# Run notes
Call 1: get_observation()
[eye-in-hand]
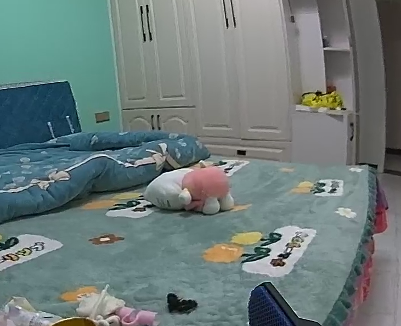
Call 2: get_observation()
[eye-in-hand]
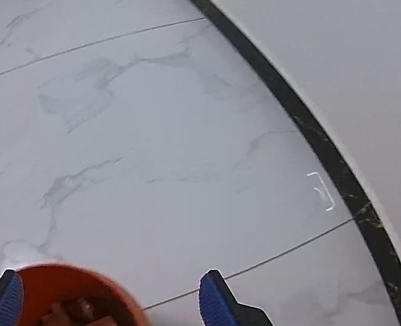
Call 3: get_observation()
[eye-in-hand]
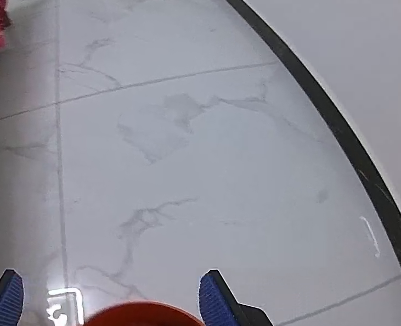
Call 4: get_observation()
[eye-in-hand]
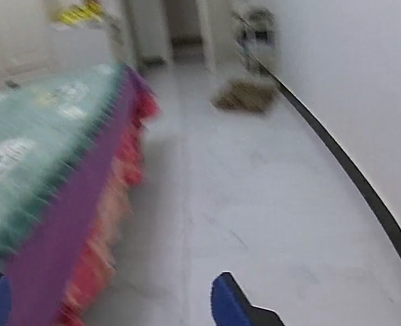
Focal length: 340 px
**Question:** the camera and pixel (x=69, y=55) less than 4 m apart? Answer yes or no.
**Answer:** Yes.

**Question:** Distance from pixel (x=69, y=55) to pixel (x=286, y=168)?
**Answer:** 1.63 m.

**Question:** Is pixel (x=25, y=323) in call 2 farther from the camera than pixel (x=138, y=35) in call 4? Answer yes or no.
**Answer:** No.

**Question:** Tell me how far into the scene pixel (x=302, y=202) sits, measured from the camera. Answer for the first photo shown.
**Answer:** 1.01 m.

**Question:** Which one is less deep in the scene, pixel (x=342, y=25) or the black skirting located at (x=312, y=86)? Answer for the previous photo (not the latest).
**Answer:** Pixel (x=342, y=25).

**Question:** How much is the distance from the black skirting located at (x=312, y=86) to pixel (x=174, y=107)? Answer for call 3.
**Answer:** 0.44 m.

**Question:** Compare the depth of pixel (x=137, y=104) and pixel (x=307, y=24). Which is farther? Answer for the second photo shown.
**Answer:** Pixel (x=137, y=104).

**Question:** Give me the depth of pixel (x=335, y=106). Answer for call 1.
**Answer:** 2.31 m.

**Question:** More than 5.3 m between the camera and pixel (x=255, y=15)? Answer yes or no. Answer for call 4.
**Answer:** No.

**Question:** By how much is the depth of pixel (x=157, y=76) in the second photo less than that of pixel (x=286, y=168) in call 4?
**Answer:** 0.67 m.

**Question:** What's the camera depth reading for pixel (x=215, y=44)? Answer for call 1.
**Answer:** 2.52 m.

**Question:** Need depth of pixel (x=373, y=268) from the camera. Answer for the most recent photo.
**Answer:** 1.01 m.

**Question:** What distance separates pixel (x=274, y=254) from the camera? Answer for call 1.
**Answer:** 0.68 m.

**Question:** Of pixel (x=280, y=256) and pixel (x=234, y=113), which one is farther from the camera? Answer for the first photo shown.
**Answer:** Pixel (x=234, y=113).

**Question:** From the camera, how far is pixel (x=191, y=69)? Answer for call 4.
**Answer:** 3.40 m.

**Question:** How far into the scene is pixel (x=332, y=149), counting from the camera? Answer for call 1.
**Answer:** 2.23 m.

